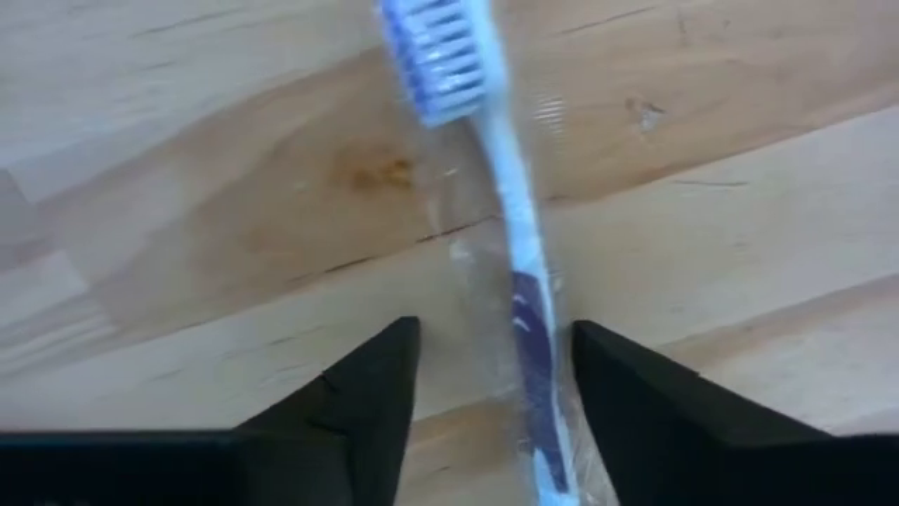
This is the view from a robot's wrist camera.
Input: image from the wrist: is it up or down to get on the single blue-and-white toothbrush at 526,253
Output: Up
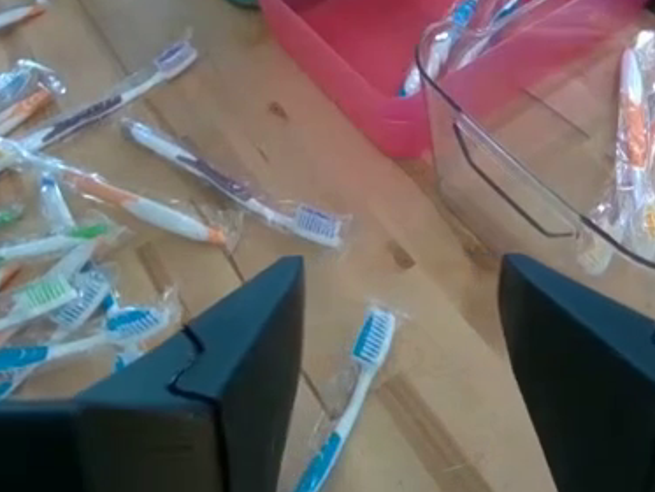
Input: image from the wrist: is it up or down to get on the blue brush at 331,443
Output: Down
